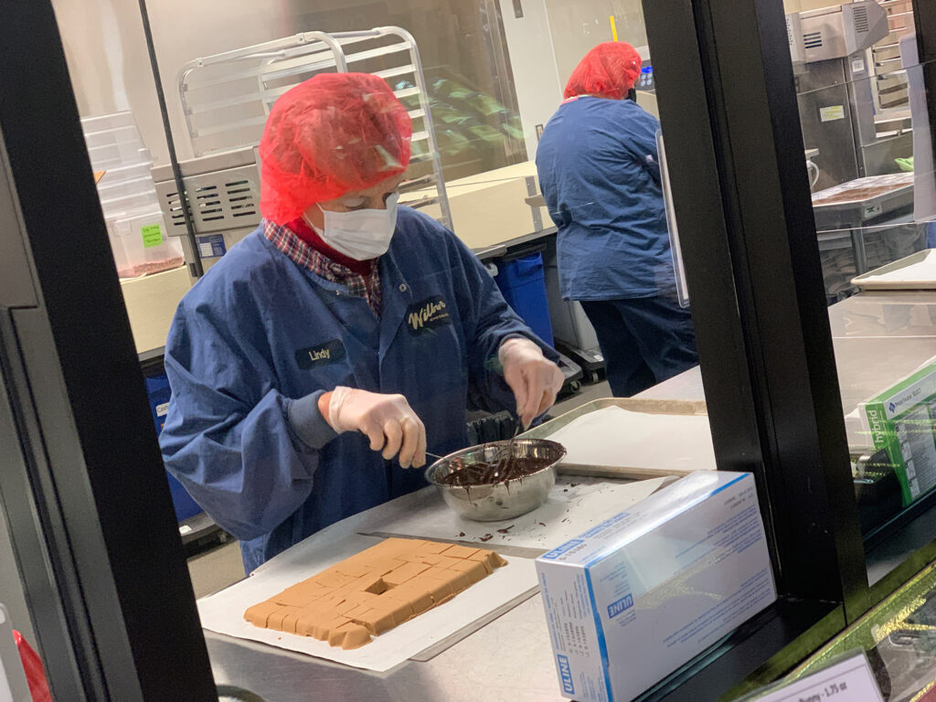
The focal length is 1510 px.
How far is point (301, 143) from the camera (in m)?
2.386
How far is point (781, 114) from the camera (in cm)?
214.4
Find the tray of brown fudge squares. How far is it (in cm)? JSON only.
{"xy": [375, 590], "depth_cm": 238.1}
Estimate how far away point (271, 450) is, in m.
2.497
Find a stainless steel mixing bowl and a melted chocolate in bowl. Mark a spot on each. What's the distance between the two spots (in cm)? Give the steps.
Stainless steel mixing bowl: pixel (503, 492), depth ≈ 258.4 cm
Melted chocolate in bowl: pixel (494, 471), depth ≈ 270.2 cm
Gap in the image plane ≈ 2.9 cm
Depth gap = 270.2 - 258.4 = 11.8 cm
Distance = sqrt(gap in the image plane^2 + depth gap^2) = sqrt(2.9^2 + 11.8^2) = 12.2 cm
